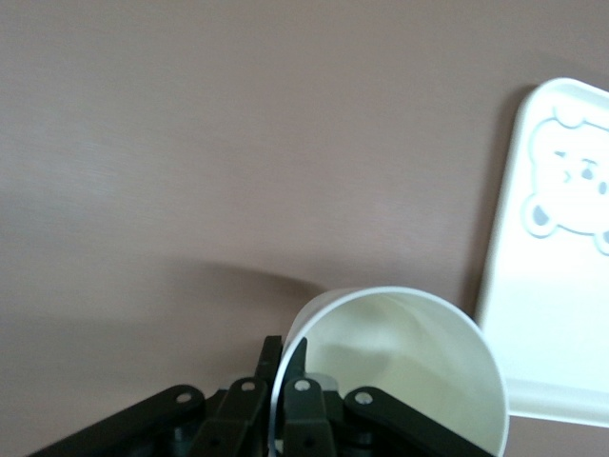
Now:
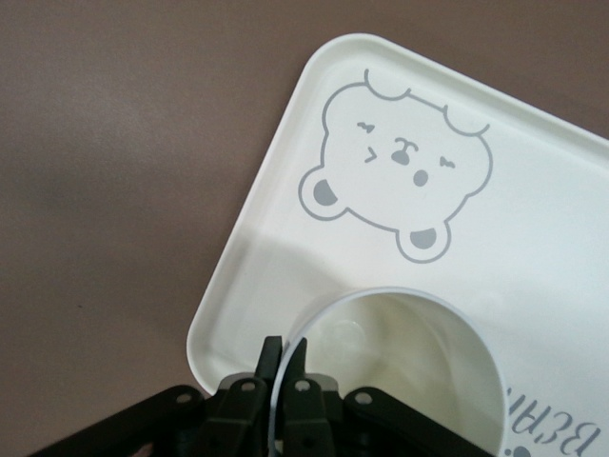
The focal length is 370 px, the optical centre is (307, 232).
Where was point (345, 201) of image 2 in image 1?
[555, 218]
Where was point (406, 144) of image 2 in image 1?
[589, 162]
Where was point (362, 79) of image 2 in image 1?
[551, 115]
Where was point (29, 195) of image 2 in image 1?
[286, 276]
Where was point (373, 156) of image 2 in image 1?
[568, 177]
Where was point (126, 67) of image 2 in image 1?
[357, 131]
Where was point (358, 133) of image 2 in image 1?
[555, 160]
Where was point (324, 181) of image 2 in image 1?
[538, 205]
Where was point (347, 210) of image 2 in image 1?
[558, 226]
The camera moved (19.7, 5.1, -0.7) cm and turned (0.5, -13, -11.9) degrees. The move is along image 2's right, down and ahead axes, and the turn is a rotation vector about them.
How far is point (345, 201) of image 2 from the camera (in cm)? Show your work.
Match in image 1: (555, 218)
Lens distortion: small
With the camera's turn undone = (555, 218) rotated by (-0.5, 13, 11.9) degrees = (697, 291)
Shift in x = 697 - 345 = 352 px
Pixels from centre = 697 - 307 = 390 px
Depth = (focal length × move right - pixels from centre × move ahead) / shift = (370 × 19.7 - 390 × (-0.7)) / 352 = (7289 - (-273)) / 352 = 7562 / 352 = 21.5 cm
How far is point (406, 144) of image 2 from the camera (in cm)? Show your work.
Match in image 1: (589, 162)
Lens distortion: small
With the camera's turn undone = (589, 162) rotated by (-0.5, 13, 11.9) degrees = (763, 233)
Shift in x = 763 - 406 = 357 px
Pixels from centre = 763 - 307 = 456 px
Depth = (focal length × move right - pixels from centre × move ahead) / shift = (370 × 19.7 - 456 × (-0.7)) / 357 = (7289 - (-319.2)) / 357 = 7608.2 / 357 = 21.3 cm
